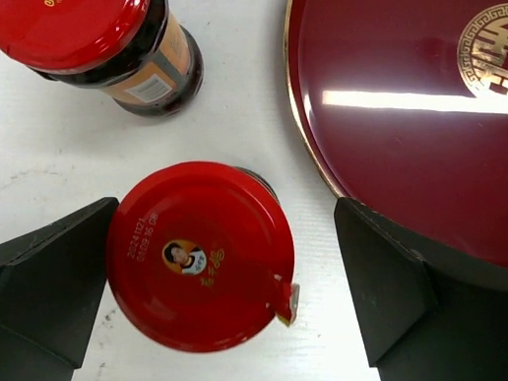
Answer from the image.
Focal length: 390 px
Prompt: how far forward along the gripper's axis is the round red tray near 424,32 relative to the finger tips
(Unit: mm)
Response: ~148 millimeters

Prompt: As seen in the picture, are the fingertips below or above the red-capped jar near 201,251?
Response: above

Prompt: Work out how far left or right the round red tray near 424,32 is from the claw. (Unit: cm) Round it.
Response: right by 13 centimeters

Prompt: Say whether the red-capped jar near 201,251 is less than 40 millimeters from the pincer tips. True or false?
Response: true

